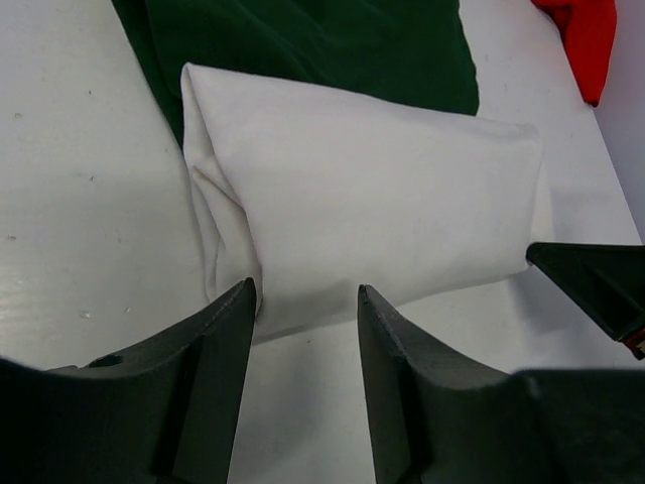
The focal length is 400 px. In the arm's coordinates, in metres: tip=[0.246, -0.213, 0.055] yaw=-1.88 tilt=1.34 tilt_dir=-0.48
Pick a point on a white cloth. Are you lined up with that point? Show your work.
White cloth: at (330, 191)
Where the gripper would land if lowered straight down: (294, 295)
Error right in the picture ≈ 0.009 m
Error up in the picture ≈ 0.045 m
Picture right, in the arm's axes = (cos(yaw), sin(yaw)) = (cos(-1.88), sin(-1.88)) = (-0.304, -0.953)
Picture up, in the arm's axes = (-sin(yaw), cos(yaw)) = (0.953, -0.304)
Move = error right × picture right + error up × picture up = 0.009 × (-0.304, -0.953) + 0.045 × (0.953, -0.304) = (0.040, -0.022) m
New position = tip + move = (0.246, -0.213) + (0.040, -0.022) = (0.286, -0.235) m
Length of the move = √(0.040² + (-0.022)²) = 0.046 m
Lined up (within 0.02 m)? 0.046 ≥ 0.02, so no
